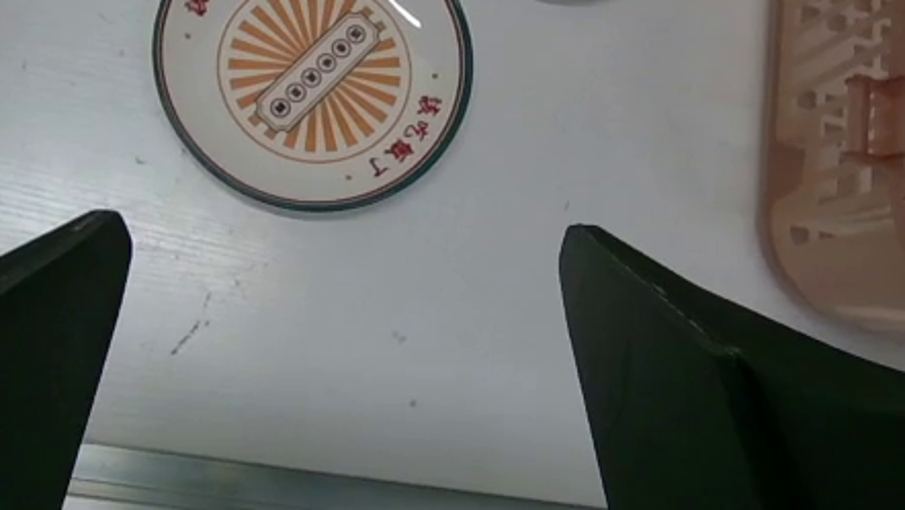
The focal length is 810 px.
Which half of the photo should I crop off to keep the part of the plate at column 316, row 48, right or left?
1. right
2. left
1. right

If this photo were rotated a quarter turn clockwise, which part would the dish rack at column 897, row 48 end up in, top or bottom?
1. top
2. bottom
2. bottom

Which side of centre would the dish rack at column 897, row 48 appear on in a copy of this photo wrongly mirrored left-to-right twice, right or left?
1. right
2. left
1. right

